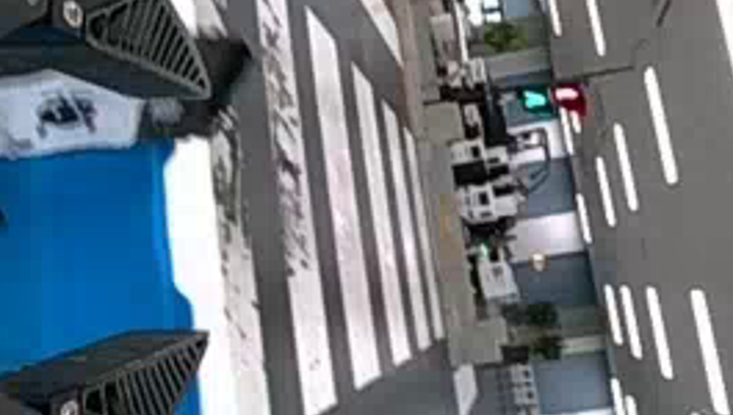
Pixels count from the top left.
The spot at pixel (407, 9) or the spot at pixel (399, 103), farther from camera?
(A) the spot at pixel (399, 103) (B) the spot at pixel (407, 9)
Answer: B
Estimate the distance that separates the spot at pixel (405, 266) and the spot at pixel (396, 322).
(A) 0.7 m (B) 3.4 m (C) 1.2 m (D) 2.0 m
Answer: A
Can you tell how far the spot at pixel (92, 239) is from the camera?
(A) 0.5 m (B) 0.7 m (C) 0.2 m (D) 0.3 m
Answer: D
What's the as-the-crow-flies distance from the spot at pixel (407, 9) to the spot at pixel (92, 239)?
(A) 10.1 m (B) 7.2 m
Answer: B
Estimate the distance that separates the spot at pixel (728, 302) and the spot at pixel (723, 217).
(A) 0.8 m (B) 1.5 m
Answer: A
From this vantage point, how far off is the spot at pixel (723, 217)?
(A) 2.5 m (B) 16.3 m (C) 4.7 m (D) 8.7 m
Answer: C
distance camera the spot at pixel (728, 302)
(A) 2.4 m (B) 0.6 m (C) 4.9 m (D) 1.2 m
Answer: C
